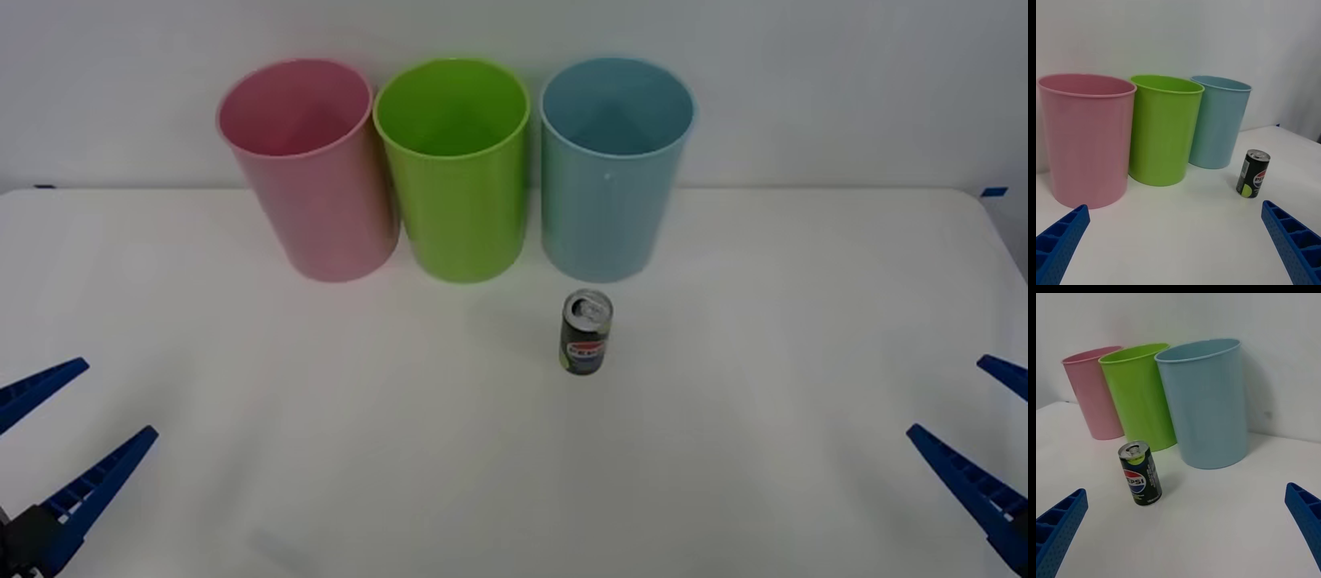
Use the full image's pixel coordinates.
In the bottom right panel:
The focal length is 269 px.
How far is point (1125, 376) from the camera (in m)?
0.555
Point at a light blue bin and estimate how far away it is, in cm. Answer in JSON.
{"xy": [1204, 401], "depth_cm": 47.0}
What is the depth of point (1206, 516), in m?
0.419
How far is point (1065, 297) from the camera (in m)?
0.819
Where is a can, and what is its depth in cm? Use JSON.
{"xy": [1140, 473], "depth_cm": 43.4}
